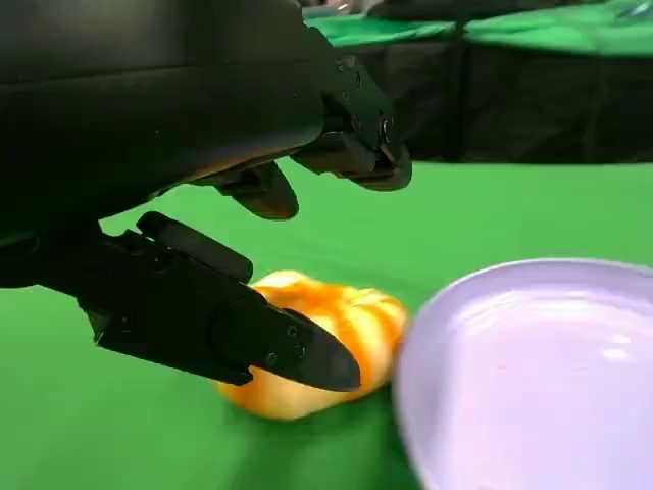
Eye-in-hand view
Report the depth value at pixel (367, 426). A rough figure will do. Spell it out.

nineteen centimetres

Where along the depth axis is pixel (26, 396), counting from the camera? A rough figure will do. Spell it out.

twenty-three centimetres

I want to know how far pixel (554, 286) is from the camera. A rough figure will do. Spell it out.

twenty-five centimetres

